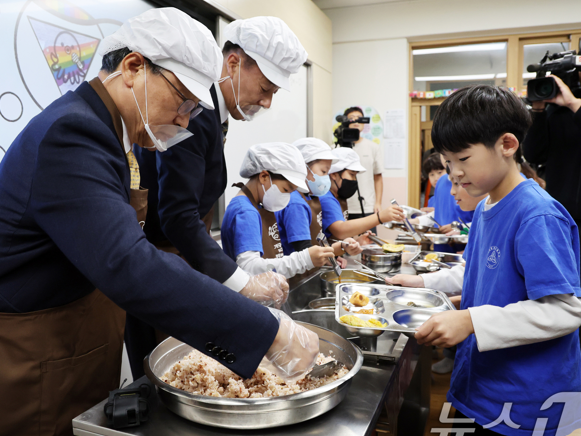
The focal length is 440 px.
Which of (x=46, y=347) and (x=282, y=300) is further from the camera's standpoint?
(x=282, y=300)

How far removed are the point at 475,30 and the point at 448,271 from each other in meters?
4.52

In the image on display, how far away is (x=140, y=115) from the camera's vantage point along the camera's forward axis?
92 centimetres

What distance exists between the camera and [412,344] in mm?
1190

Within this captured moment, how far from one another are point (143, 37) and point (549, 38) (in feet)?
18.4

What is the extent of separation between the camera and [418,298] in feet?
4.59

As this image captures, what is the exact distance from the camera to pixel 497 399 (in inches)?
40.3

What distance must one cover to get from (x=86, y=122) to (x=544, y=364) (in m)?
1.09

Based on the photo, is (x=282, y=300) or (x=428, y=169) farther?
(x=428, y=169)

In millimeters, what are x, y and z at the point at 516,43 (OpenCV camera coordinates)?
(2618, -2022, 5141)

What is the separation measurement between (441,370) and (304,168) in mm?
1628

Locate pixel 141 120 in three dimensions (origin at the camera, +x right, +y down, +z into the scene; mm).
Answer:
(-311, -203, 925)

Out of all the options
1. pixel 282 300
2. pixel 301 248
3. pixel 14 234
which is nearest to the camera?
pixel 14 234

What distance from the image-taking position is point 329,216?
9.53 ft

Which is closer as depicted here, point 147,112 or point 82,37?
point 147,112

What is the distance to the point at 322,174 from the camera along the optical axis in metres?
2.65

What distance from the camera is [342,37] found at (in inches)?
219

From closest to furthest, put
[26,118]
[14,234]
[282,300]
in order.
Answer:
[14,234] < [282,300] < [26,118]

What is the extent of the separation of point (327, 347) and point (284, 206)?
109cm

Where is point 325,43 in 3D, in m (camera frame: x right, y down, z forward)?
(0.41, -2.05, 5.21)

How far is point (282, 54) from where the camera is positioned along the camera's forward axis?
4.83 ft

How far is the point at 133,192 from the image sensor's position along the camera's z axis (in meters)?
1.09

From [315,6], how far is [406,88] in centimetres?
148
